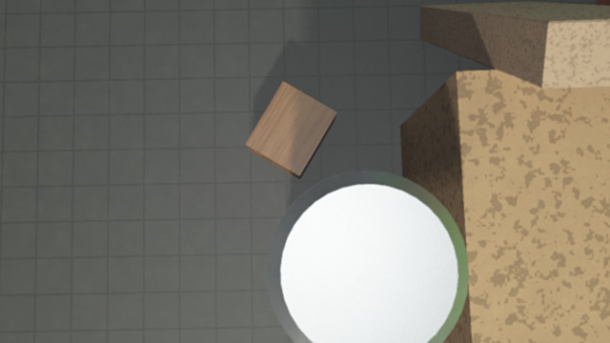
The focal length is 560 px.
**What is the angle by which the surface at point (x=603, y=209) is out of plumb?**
About 90°.

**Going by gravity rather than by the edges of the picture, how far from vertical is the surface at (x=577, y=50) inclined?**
About 67°.

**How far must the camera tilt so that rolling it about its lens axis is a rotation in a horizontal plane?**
About 5°.

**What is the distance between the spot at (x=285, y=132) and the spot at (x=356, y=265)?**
About 12.3 cm.

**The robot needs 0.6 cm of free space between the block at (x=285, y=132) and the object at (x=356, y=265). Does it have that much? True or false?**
True.

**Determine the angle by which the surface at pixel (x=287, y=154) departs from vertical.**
About 90°.

